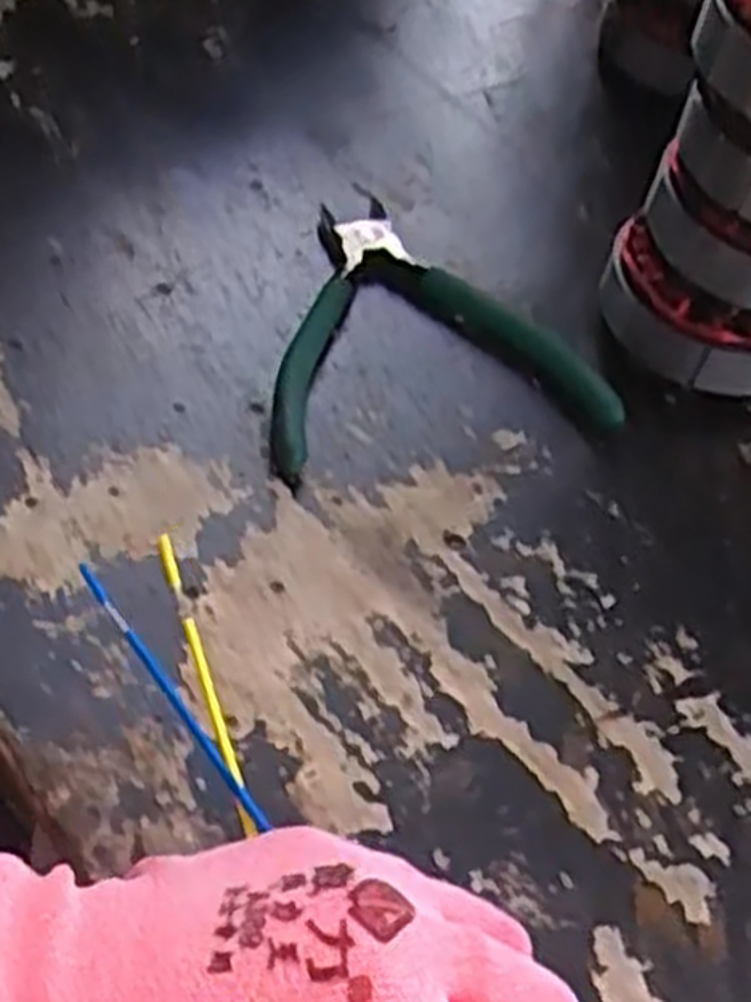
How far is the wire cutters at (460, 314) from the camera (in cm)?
48.8
